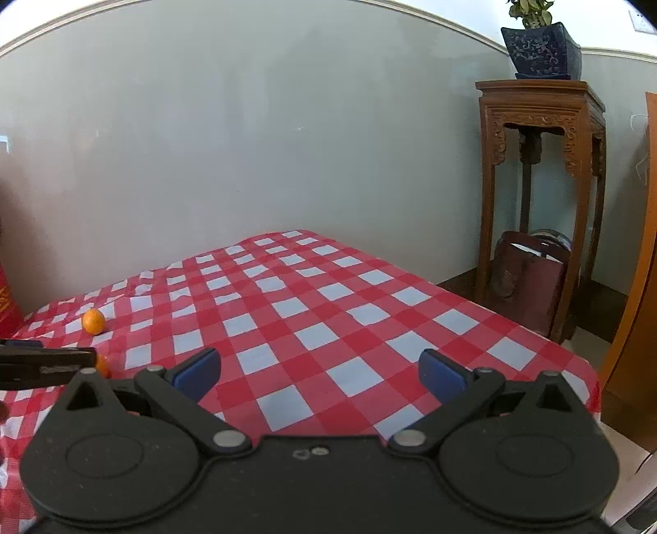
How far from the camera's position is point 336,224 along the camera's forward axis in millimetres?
648

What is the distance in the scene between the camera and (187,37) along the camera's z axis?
1.254ft

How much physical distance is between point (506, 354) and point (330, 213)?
0.489m

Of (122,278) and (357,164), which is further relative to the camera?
(357,164)

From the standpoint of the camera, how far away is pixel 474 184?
0.823m

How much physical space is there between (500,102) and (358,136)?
0.385 m

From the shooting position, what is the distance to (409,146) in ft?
2.199

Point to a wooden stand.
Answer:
[584, 152]

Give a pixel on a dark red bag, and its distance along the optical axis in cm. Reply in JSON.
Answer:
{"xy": [527, 284], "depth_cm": 64.7}

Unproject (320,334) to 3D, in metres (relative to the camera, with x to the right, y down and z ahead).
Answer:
(-0.001, 0.049, 0.268)

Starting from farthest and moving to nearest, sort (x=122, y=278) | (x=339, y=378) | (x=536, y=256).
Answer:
1. (x=536, y=256)
2. (x=122, y=278)
3. (x=339, y=378)

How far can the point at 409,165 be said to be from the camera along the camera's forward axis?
27.08 inches

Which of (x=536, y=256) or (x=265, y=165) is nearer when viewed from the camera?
(x=265, y=165)

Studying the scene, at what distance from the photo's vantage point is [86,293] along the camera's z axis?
44.2cm

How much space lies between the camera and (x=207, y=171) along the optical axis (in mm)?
493

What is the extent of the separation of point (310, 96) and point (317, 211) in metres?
0.240

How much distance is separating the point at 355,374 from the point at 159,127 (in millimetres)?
496

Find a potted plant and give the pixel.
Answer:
(540,42)

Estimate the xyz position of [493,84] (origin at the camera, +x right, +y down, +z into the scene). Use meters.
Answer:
(0.424, -0.479, 0.552)

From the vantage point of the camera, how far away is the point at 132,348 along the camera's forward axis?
0.269m
